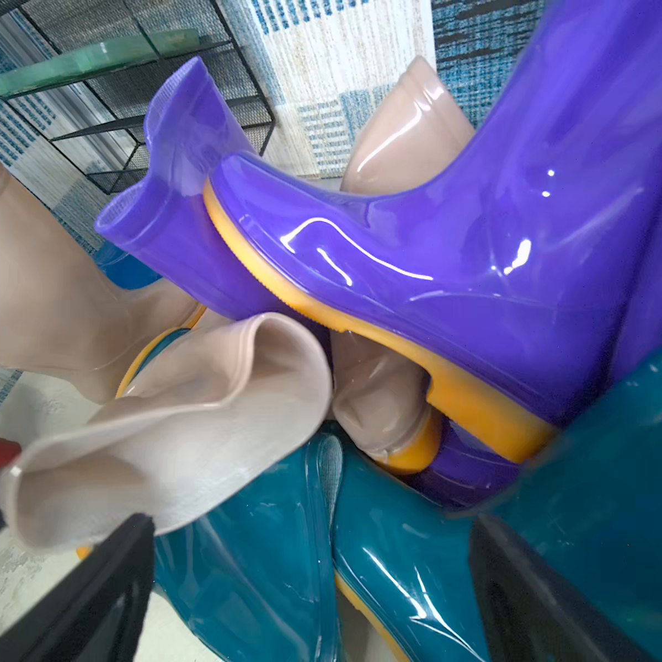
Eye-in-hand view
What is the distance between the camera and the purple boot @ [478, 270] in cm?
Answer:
Around 17.5 centimeters.
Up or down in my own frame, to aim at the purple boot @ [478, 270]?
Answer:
Up from the camera's view.
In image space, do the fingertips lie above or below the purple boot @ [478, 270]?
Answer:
The fingertips appear below the purple boot @ [478, 270] in the picture.
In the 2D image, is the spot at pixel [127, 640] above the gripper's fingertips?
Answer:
No.
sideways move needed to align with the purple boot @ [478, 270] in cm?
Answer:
My estimate is 7.7 centimeters to the right.
